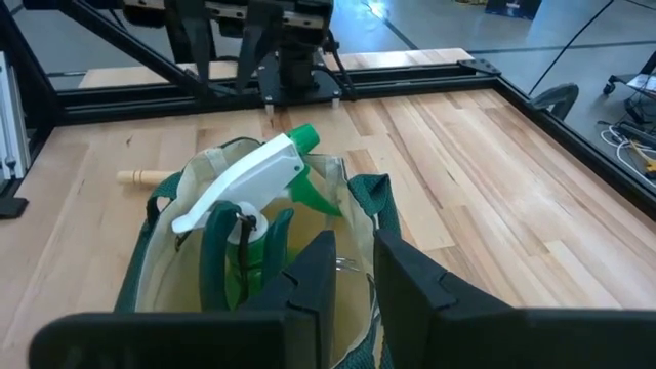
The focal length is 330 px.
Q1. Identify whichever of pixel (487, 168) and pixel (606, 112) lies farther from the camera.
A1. pixel (606, 112)

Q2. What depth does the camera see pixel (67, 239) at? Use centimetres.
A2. 33.3 centimetres

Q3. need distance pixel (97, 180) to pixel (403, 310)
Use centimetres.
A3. 43.0 centimetres

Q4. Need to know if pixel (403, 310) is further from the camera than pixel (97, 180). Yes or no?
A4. no

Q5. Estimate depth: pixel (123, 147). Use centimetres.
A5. 44.2 centimetres

